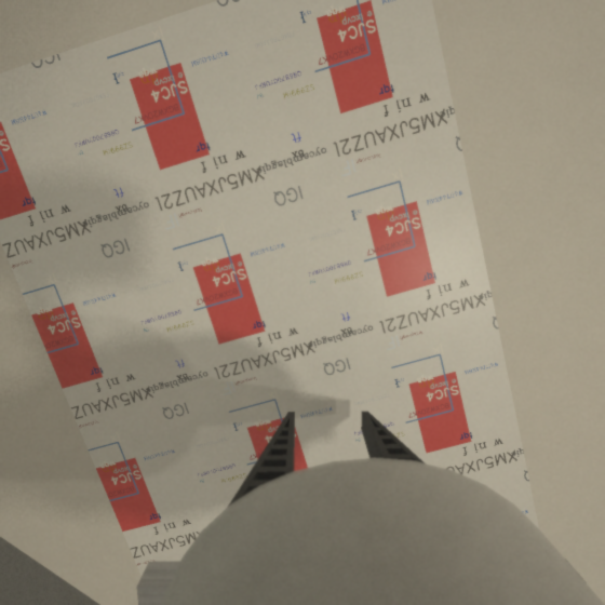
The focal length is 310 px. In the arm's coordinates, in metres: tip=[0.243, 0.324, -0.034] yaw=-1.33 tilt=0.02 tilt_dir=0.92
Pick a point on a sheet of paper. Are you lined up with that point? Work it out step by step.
Sheet of paper: pixel (254, 253)
Where the gripper would land: (326, 406)
Offset right in the picture ~ -0.033 m
Offset up in the picture ~ 0.075 m
Picture right, in the arm's axes = (cos(yaw), sin(yaw)) = (cos(-1.33), sin(-1.33)) = (0.238, -0.971)
Picture up, in the arm's axes = (-sin(yaw), cos(yaw)) = (0.971, 0.238)
Move = offset right * picture right + offset up * picture up = -0.033 * (0.238, -0.971) + 0.075 * (0.971, 0.238) = (0.065, 0.050) m
Goal = tip + move = (0.243, 0.324) + (0.065, 0.050) = (0.308, 0.374) m
Length of the move = sqrt(0.065**2 + 0.050**2) = 0.082 m
Lined up (within 0.02 m)? 0.082 >= 0.02, so no
